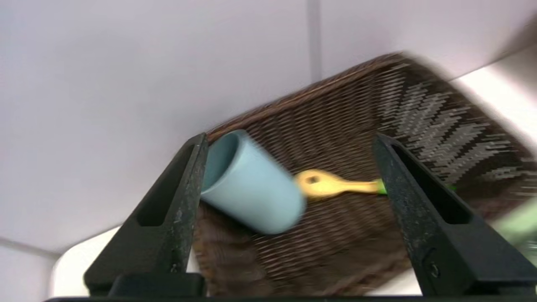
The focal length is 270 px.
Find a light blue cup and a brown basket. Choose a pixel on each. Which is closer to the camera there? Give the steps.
Light blue cup: at (250, 189), depth ≈ 24.7 cm
Brown basket: at (340, 254), depth ≈ 28.7 cm
Depths: 24.7 < 28.7
Closer: light blue cup
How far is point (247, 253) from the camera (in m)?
0.29
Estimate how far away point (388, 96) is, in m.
0.34
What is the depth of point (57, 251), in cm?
36.4
